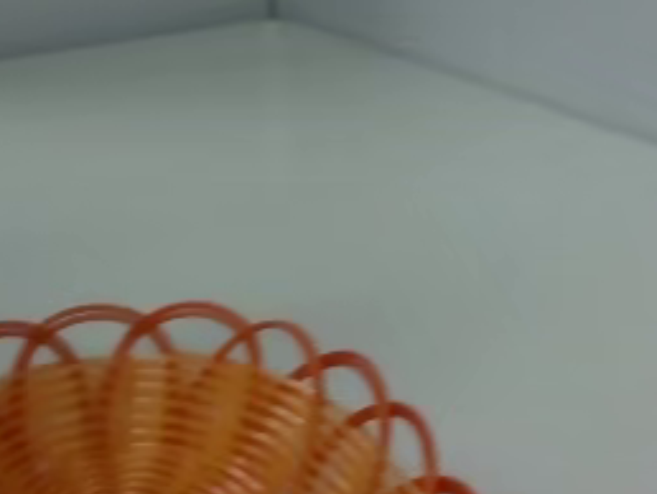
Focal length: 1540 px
Depth of the spot at pixel column 395, row 352 from the viewer? [m] No need to be exact. 0.51
Is the distance from the camera to the spot at pixel column 452, row 373 smaller than the distance from the camera to the spot at pixel column 182, row 225? (Y/N) Y
How much distance lies between the spot at pixel column 556, row 462 and the spot at pixel column 182, row 225, point to point? [m] No need to be exact. 0.24
I'm trying to figure out if the spot at pixel column 586, row 14 or the spot at pixel column 556, row 462 is closer to the camera. Which? spot at pixel column 556, row 462
how far away is the spot at pixel column 322, row 197 from the camera in this shot
[m] No need to be exact. 0.66
Camera-to-spot at pixel column 464, row 296 range? [m] No need to be exact. 0.55
What's the 3D distance the spot at pixel column 322, row 197 to the spot at pixel column 395, row 352? [m] No need to be exact. 0.16
